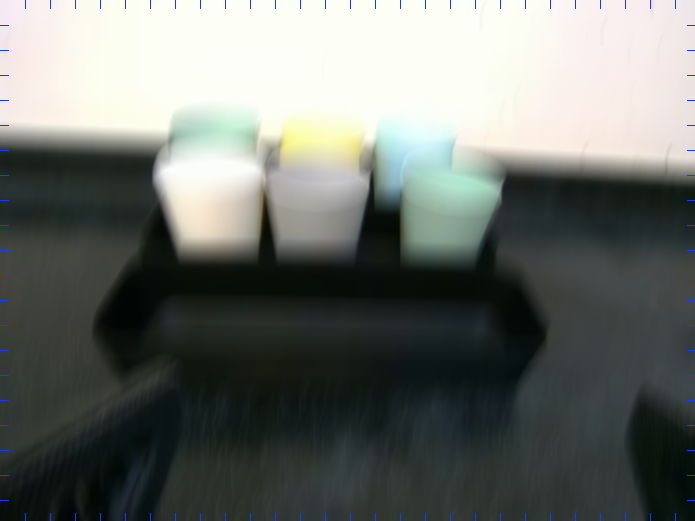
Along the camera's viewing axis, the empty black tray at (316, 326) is 13.5 inches out.
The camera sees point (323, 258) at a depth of 13.2 inches.
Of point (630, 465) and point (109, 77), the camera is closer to point (630, 465).
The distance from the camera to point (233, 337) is 13.0 inches.
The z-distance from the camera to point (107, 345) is 10.5 inches.
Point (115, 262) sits 15.9 inches from the camera.
